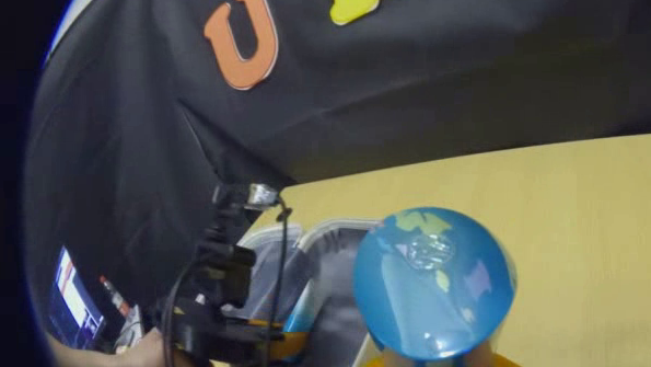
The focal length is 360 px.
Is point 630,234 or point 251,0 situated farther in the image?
point 251,0

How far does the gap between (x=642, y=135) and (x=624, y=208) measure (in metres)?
0.24

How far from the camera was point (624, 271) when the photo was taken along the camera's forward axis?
1.007ft

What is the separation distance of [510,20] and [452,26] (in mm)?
109

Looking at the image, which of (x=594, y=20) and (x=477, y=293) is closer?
(x=477, y=293)

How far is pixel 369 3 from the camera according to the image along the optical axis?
64.1 cm

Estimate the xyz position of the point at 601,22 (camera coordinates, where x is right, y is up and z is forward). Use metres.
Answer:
(0.433, 0.349, 0.432)

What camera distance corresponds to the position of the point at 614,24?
0.42 metres

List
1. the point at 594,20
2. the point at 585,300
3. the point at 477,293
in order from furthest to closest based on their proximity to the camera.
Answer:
1. the point at 594,20
2. the point at 585,300
3. the point at 477,293

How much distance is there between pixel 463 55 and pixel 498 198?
0.32 metres

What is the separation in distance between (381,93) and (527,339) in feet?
2.02

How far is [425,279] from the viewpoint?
2.63 inches

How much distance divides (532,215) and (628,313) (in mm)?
242

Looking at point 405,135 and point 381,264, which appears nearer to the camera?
point 381,264

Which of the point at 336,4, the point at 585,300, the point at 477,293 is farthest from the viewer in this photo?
the point at 336,4

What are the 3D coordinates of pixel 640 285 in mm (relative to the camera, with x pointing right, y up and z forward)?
(352, -123, 277)

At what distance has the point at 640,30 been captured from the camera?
0.39 metres

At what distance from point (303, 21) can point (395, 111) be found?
0.32 m

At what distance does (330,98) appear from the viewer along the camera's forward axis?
2.704ft

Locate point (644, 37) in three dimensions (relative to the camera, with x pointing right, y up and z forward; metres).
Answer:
(0.512, 0.330, 0.396)

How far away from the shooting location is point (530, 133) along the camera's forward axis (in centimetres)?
64.3

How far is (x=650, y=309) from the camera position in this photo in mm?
245

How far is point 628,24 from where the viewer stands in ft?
1.32
